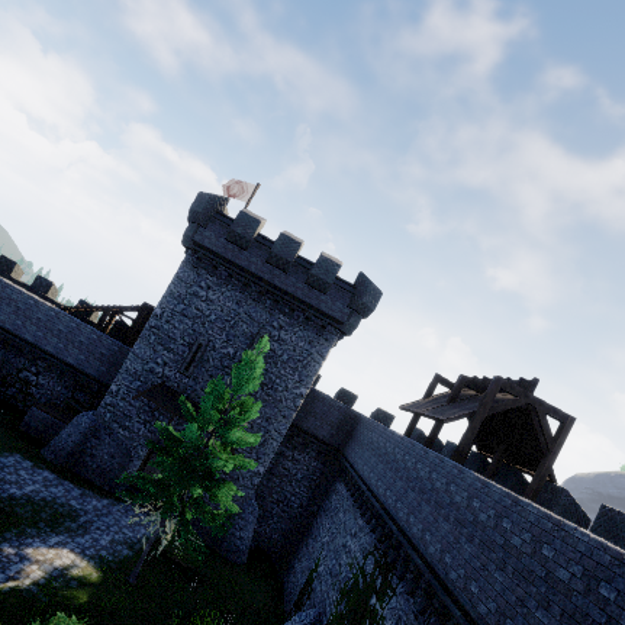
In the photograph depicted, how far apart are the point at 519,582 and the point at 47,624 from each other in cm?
1210

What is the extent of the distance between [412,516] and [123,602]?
10.6 meters

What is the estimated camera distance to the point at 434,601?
10804 mm

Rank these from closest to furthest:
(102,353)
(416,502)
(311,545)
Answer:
(416,502)
(311,545)
(102,353)

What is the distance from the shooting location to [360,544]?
18157mm

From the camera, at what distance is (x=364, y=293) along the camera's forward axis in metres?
25.9

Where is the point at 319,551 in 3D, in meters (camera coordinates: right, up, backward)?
(0.35, -12.13, -22.67)

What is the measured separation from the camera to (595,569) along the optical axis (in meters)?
7.19

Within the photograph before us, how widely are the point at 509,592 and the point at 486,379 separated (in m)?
12.3

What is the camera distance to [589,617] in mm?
6803

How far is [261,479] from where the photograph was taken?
2799 cm

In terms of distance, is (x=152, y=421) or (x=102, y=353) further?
(x=102, y=353)

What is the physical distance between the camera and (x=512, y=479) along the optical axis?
18100 mm

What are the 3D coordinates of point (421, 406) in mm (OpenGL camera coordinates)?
(4655, -4132, -19999)

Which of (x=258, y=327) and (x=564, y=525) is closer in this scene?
(x=564, y=525)

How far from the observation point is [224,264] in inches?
1028

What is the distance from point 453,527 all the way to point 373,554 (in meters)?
6.07

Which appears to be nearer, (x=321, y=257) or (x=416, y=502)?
(x=416, y=502)

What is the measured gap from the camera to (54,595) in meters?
14.1

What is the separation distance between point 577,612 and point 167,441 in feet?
46.7

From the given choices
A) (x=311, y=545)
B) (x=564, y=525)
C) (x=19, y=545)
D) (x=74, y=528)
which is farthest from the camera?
(x=311, y=545)

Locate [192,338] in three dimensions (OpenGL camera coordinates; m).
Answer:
(-6.83, -1.56, -25.87)

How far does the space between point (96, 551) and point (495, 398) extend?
1684cm
